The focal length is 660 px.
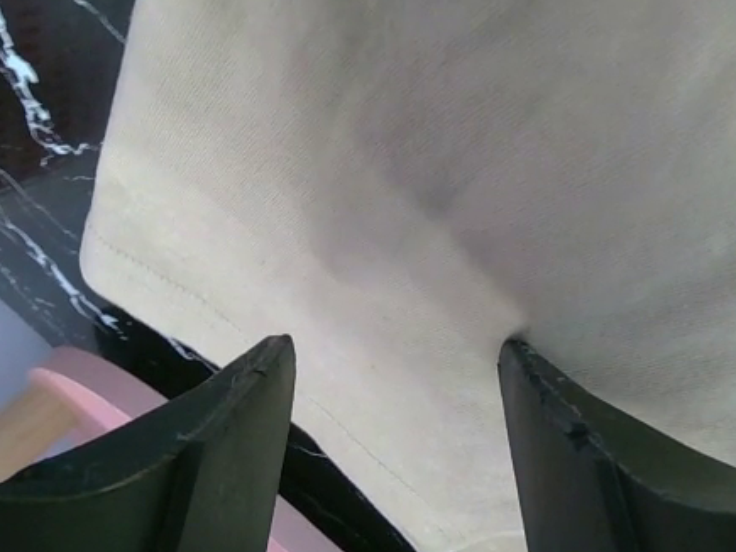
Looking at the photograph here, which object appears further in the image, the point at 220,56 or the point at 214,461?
the point at 220,56

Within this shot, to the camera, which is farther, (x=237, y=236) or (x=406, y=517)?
(x=406, y=517)

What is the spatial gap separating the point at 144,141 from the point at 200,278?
0.153 ft

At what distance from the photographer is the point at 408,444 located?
0.202 m

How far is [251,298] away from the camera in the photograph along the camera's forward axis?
19.5cm

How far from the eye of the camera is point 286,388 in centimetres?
14.5

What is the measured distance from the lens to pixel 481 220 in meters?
0.131

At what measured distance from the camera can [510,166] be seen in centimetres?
11.8

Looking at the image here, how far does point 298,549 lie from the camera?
0.893 feet

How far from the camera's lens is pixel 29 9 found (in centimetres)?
17.4

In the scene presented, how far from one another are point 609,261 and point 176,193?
4.52 inches

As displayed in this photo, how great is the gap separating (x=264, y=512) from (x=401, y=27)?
91mm

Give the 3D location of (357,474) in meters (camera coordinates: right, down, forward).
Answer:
(-0.003, 0.070, 0.233)

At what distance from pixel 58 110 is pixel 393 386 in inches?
5.09

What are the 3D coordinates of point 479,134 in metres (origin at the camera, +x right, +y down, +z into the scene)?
(0.020, -0.025, 0.118)

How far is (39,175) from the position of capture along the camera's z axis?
0.240m

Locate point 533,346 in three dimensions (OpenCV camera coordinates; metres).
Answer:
(0.037, 0.015, 0.143)

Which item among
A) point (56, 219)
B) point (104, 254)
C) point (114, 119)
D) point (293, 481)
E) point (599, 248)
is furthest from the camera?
point (293, 481)

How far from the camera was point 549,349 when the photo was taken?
0.141 meters

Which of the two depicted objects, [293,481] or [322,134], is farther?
[293,481]

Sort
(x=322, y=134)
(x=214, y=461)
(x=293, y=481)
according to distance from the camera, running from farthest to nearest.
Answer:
(x=293, y=481) → (x=322, y=134) → (x=214, y=461)

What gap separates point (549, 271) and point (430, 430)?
0.262ft

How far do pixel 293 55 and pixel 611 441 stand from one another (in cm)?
9.1
